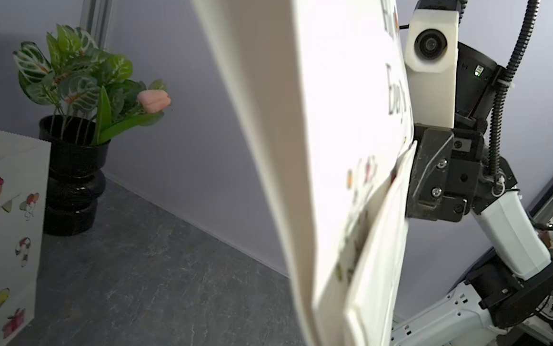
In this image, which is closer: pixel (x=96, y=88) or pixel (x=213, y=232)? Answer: Pixel (x=96, y=88).
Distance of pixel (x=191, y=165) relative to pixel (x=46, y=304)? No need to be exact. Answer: 36 cm.
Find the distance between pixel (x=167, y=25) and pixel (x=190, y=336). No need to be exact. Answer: 57 cm.
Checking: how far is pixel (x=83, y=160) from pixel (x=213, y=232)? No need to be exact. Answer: 30 cm.
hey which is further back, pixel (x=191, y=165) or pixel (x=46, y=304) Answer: Pixel (x=191, y=165).
